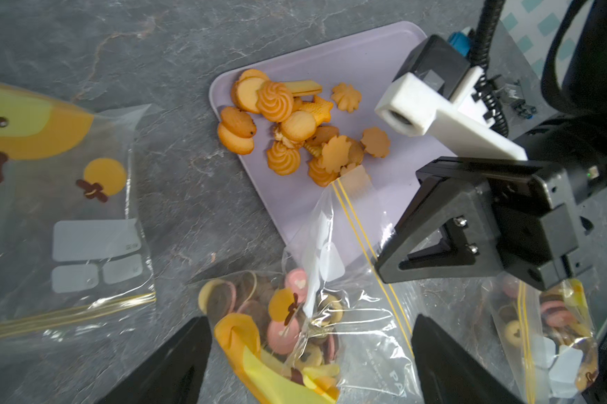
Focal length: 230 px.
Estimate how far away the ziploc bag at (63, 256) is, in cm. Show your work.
Real size ≈ 18.0 cm
Opposite edges: (63, 102), (63, 341)
Size in pixels = 341 - 102 = 239 px
Depth = focal length · real size / size in pixels = 230 · 18.0 / 239 = 17.3 cm
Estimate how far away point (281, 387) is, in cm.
15.4
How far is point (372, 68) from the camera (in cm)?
36.5
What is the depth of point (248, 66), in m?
0.296
